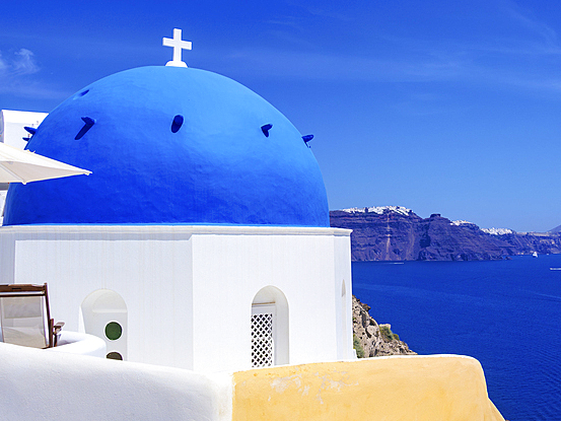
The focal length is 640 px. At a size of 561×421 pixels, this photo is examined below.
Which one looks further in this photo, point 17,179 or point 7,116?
point 7,116

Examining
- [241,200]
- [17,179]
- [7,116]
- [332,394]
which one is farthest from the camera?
[7,116]

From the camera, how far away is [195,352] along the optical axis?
34.5ft

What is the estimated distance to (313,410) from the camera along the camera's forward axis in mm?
7053

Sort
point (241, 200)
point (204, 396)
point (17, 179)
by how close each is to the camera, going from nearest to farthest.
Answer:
point (204, 396) < point (17, 179) < point (241, 200)

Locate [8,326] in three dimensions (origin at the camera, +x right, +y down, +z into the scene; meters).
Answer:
(-2.93, 1.27, 7.31)

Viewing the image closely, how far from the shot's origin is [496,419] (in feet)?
28.3

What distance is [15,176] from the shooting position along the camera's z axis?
30.1ft

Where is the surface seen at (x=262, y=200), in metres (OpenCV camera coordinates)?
(-0.30, -0.18, 11.55)

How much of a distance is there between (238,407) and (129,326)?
4.89 metres

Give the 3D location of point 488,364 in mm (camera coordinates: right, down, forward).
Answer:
(18417, 13690, 54482)

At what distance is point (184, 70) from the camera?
13.2 metres

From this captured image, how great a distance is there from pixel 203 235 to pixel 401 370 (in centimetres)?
434

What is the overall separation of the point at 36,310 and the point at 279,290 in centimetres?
478

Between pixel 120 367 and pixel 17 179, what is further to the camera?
pixel 17 179

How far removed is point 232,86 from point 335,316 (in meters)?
5.06

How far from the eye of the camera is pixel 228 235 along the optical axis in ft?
35.8

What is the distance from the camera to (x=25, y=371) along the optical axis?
6435mm

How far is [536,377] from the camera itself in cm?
4991

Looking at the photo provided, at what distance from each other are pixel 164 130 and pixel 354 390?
6294 mm

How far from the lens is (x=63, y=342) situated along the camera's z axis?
7.80m

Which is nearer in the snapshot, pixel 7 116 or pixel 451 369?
pixel 451 369

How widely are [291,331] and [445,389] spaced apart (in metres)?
3.87
